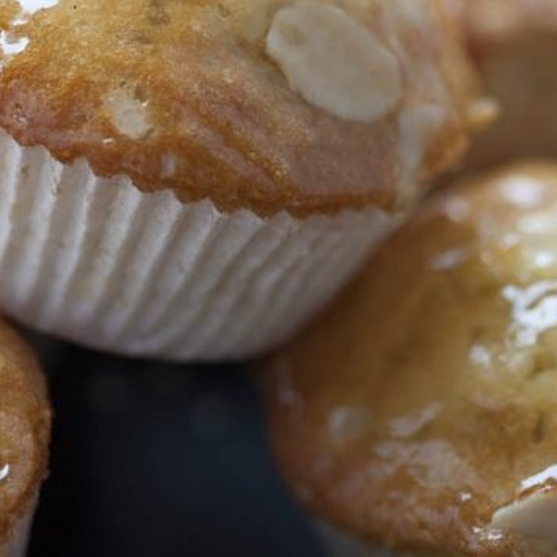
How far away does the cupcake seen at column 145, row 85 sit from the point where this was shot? about 19 centimetres
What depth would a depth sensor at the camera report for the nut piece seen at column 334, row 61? about 20 centimetres
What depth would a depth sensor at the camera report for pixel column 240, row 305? about 21 centimetres
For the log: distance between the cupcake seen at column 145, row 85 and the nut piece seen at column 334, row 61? about 2 centimetres
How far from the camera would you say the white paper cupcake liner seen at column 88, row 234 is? about 20 centimetres
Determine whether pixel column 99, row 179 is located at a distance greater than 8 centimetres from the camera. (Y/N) Y
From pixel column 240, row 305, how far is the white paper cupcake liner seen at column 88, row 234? about 2 centimetres
